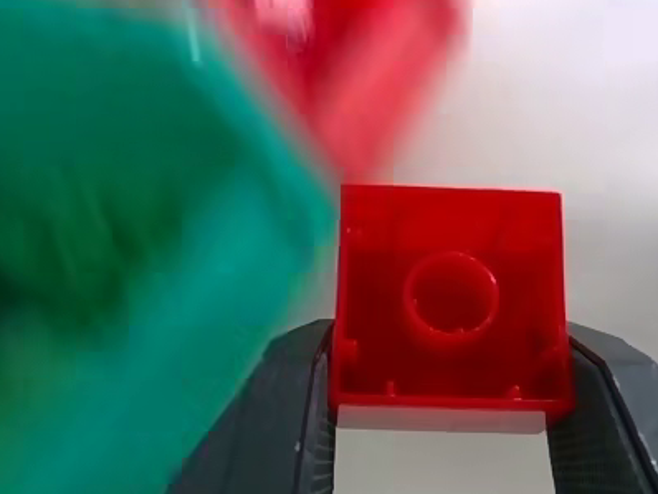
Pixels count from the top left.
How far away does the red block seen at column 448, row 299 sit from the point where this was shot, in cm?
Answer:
Approximately 9.4 cm.
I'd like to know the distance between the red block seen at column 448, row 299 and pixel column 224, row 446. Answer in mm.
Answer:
They're about 41 mm apart.
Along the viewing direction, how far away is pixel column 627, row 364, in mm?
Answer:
75 mm.
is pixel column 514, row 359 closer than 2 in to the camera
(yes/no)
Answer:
no
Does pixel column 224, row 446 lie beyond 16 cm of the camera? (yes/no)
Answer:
no
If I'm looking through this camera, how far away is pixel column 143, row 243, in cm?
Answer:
I'd estimate 18.2 cm.
